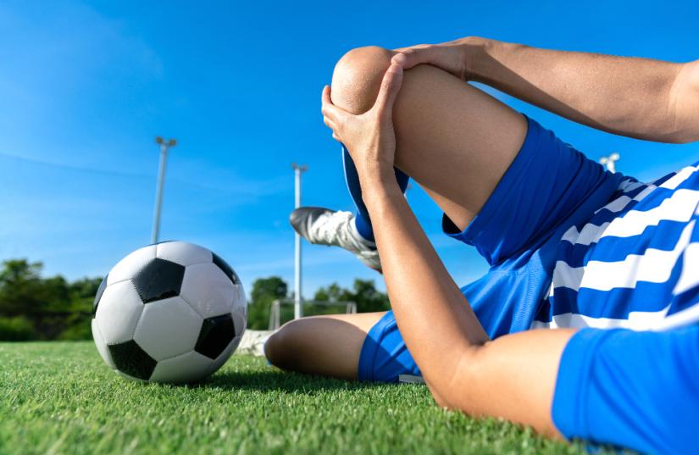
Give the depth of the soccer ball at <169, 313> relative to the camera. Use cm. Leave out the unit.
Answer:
85
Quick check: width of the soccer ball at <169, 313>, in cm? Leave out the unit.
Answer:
21
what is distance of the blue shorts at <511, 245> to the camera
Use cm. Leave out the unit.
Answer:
74
